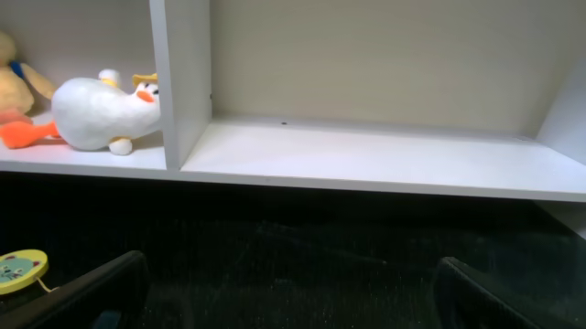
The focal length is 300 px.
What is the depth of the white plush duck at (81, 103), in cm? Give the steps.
True size: about 7.6 cm
Edges: (78, 148), (83, 78)
Apparent size = sqrt((83 - 78)^2 + (148 - 78)^2) = 70 px
Depth = focal length * true size / apparent size = 300 * 7.6 / 70 = 32.6 cm
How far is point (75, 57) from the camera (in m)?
0.44
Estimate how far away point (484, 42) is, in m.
0.47
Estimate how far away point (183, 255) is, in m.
0.35
